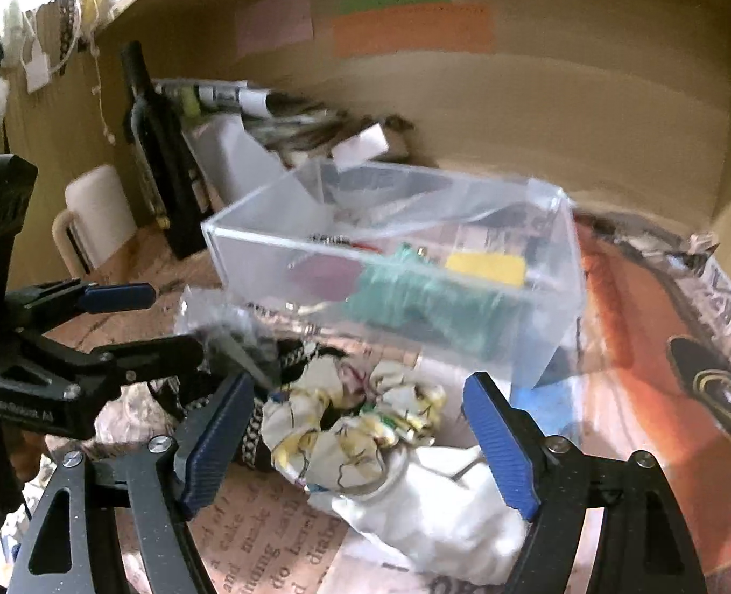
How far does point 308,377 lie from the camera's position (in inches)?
6.54

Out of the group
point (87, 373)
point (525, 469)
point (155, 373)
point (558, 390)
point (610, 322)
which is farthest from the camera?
point (610, 322)

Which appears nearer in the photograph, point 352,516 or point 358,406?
point 352,516

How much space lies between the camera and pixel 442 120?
36.5 cm

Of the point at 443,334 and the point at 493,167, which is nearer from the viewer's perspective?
the point at 443,334

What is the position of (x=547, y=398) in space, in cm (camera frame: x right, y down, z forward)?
(11.4, 6.4, 17.8)

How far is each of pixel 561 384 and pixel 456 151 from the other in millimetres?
313

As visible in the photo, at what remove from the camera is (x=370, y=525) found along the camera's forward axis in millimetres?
101

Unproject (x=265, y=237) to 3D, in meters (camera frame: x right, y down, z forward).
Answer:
(-0.065, -0.038, 0.207)

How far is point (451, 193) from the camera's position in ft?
0.99

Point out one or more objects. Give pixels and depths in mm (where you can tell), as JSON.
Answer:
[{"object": "white cloth", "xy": [435, 517], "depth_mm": 97}, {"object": "clear plastic box", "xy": [554, 281]}, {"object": "yellow sponge", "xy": [484, 268], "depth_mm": 236}, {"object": "black patterned strap", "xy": [253, 431]}, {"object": "white mug", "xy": [96, 217], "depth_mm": 302}, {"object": "dark wine bottle", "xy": [161, 151], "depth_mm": 301}]

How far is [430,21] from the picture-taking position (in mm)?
285

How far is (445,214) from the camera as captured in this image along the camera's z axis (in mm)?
330

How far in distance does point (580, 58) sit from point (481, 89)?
0.428ft

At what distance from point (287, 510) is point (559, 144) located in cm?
42.9

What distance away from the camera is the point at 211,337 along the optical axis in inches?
6.36

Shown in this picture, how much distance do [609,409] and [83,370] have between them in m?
0.28

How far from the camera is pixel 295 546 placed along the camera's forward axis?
125mm
